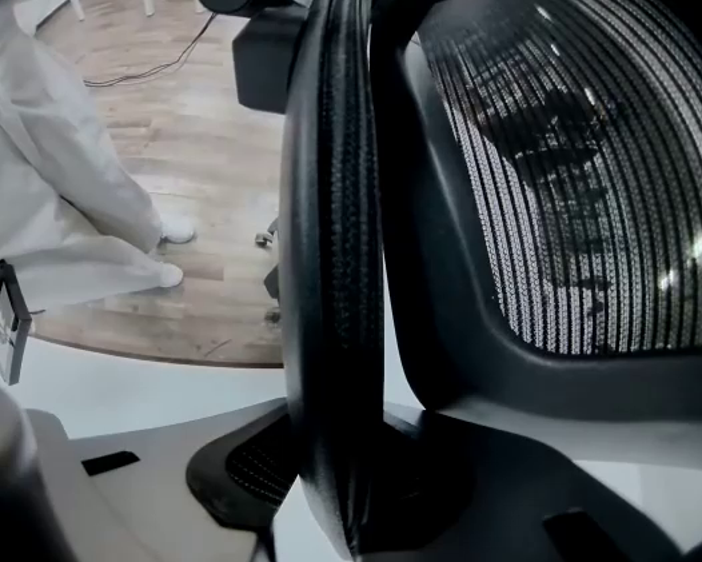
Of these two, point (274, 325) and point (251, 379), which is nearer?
point (251, 379)

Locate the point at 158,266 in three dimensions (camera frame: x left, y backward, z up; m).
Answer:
(0.837, -0.661, 0.081)

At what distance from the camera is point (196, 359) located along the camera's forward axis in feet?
2.346

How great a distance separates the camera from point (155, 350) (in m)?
0.624

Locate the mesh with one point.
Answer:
(571,168)

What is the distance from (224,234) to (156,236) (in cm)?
31.9

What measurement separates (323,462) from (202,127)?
4.371 feet

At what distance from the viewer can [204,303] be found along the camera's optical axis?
75.8 cm

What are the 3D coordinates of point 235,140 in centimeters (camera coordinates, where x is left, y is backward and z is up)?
(57.2, -83.1, 73.4)

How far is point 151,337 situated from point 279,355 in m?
0.611

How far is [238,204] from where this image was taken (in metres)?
0.846

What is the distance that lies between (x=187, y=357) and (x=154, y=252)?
494mm

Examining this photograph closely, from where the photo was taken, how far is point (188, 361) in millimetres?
695

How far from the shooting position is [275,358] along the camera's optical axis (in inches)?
35.18

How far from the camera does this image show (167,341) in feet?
2.158

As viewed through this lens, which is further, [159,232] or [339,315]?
[159,232]

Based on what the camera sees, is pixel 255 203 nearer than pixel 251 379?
No

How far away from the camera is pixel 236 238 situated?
841 millimetres
